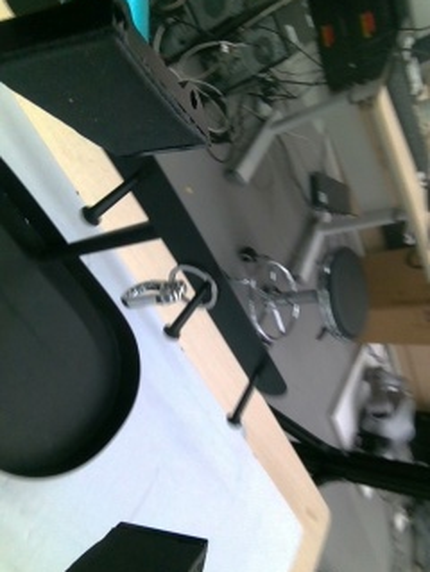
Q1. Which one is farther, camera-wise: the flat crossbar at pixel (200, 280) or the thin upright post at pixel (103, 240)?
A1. The thin upright post

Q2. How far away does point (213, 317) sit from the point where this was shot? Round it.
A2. Approximately 22 centimeters

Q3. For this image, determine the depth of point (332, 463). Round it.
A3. Approximately 111 centimeters

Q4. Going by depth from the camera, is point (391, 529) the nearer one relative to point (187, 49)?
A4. No

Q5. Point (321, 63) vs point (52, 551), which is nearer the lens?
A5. Point (52, 551)

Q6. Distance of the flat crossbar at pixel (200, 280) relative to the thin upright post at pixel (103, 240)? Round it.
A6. Approximately 8 centimeters

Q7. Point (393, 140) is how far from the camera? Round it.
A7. Approximately 115 centimeters

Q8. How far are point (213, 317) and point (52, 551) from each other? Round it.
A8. Approximately 26 centimeters

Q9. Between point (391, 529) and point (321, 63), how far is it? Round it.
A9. Approximately 324 centimeters

